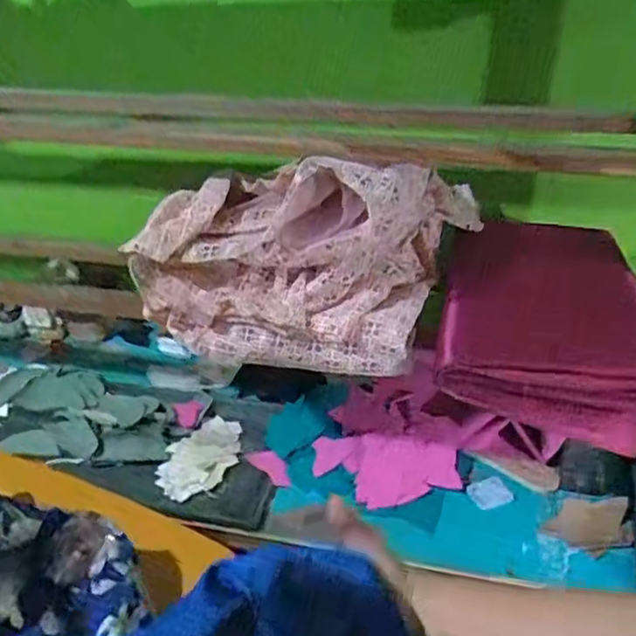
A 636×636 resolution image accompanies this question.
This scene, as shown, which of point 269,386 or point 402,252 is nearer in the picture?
point 402,252

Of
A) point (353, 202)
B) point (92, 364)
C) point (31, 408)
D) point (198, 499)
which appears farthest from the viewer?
point (92, 364)

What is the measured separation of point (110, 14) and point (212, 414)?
64.9cm

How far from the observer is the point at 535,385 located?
66.2cm

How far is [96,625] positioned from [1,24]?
96.7 centimetres

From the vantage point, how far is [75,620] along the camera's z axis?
0.58 m

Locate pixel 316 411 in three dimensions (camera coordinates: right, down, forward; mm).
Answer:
(-2, 147, 1028)

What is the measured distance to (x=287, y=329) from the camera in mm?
702

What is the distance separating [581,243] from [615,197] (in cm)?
7.0

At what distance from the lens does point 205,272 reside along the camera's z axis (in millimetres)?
752

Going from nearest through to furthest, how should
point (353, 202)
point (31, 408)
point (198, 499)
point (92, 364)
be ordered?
point (353, 202)
point (198, 499)
point (31, 408)
point (92, 364)

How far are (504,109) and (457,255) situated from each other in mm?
244

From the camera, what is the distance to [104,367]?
1127mm

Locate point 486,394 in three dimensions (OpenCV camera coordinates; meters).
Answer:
(0.174, 0.079, 0.680)

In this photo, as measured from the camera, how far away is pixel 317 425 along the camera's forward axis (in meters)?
1.01

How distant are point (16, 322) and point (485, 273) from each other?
84.5 centimetres

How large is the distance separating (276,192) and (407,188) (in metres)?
0.14

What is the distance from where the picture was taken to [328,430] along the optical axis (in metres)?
1.01

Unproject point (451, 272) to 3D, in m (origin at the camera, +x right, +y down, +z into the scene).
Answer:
(0.185, -0.064, 0.912)

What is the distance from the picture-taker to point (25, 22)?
41.52 inches

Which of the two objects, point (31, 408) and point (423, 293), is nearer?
point (423, 293)

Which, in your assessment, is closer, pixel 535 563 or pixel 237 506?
pixel 535 563

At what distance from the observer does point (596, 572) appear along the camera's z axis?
78.6 cm
